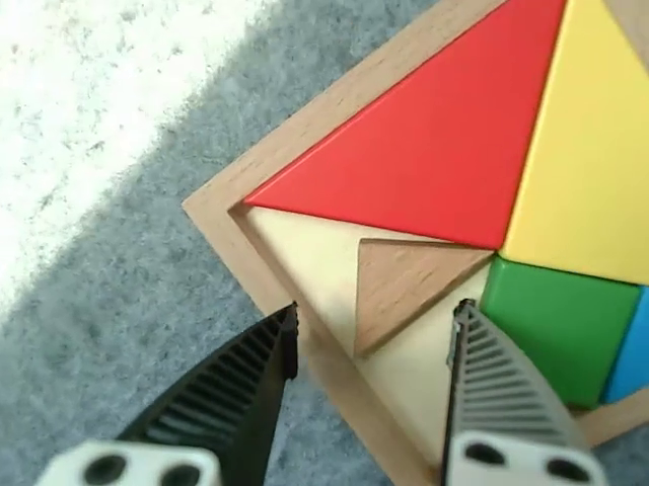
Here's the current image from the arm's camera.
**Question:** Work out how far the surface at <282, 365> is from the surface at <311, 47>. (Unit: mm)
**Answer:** Around 83 millimetres.

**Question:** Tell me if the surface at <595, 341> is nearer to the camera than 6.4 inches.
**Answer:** Yes.

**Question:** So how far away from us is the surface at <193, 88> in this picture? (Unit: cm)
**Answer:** Close to 12.8 centimetres.

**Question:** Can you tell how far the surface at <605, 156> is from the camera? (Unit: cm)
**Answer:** It's 10.8 centimetres away.

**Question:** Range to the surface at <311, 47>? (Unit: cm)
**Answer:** I'd say 12.1 centimetres.

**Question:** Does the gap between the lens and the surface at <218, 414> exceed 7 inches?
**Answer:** No.

